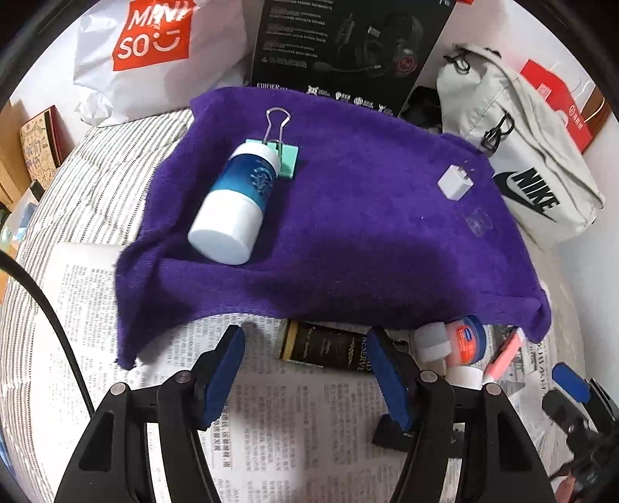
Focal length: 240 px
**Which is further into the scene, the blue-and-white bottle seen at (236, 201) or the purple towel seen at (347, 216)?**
the purple towel

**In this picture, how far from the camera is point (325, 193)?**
18cm

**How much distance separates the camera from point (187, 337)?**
12cm

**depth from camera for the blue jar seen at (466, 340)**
13cm

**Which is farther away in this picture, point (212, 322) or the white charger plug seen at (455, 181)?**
the white charger plug seen at (455, 181)

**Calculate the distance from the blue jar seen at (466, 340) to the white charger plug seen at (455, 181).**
17cm

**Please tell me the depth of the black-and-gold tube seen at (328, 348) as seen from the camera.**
12cm

